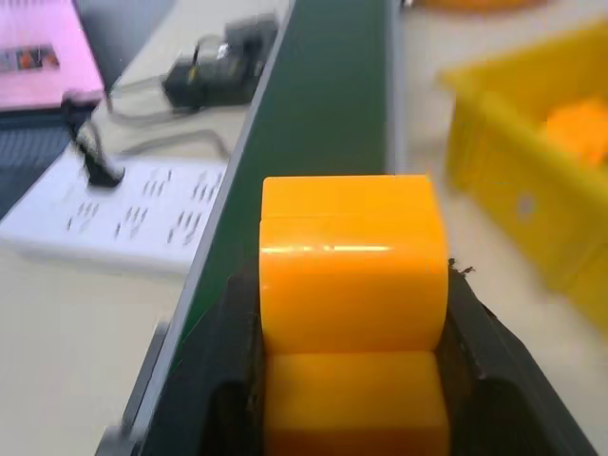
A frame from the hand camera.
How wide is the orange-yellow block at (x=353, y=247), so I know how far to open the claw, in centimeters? I'd estimate 3.3 centimeters.
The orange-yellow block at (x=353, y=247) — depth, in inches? 2.6 inches from the camera.
